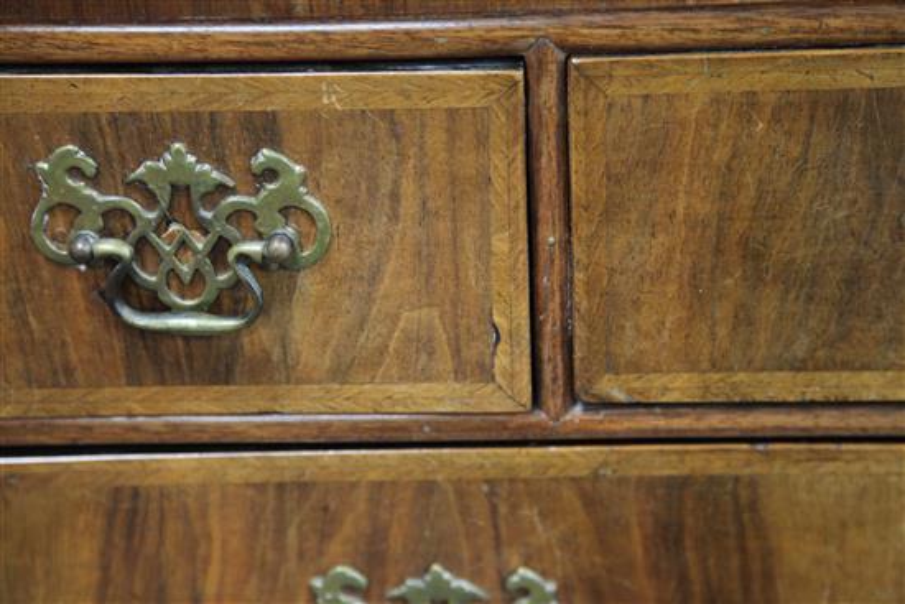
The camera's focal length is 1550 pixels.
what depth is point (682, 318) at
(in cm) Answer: 57.2
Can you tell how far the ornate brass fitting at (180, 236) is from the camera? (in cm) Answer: 56.8
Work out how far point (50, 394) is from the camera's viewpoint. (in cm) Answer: 58.7
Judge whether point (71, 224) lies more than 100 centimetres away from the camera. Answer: Nope
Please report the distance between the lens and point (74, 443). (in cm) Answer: 59.5
